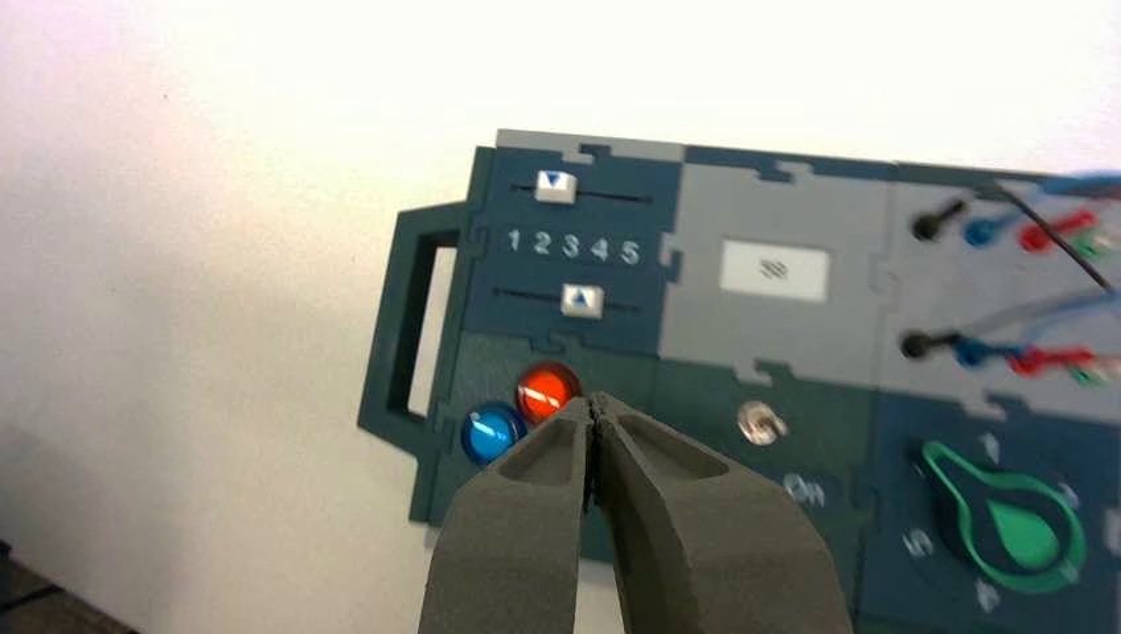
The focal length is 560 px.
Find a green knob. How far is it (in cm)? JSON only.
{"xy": [1010, 521], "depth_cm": 22.1}
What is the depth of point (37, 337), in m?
0.435
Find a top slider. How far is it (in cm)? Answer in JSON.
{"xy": [554, 188], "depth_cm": 28.2}
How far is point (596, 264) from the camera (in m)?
0.286
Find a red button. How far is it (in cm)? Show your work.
Position in the image: (546, 390)
Opposite edges: (517, 408), (571, 369)
Apparent span = √((571 - 517)² + (408 - 369)²) = 67 px
Real span ≈ 3.2 cm
Distance from the camera = focal length × real span / apparent span = 560 × 3.2 / 67 = 26.7 cm
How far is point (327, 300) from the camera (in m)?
0.403
